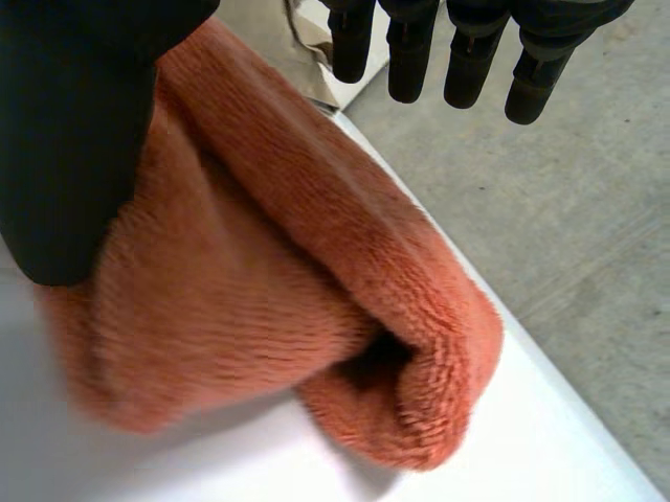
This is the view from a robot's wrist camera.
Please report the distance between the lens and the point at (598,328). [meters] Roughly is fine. 0.60 m.
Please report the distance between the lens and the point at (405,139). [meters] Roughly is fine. 0.83 m.
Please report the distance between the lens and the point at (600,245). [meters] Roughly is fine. 0.61 m.
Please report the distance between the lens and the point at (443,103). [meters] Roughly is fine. 0.80 m.
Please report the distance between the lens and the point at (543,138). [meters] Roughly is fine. 0.68 m.
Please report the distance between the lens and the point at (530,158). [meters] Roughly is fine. 0.69 m.
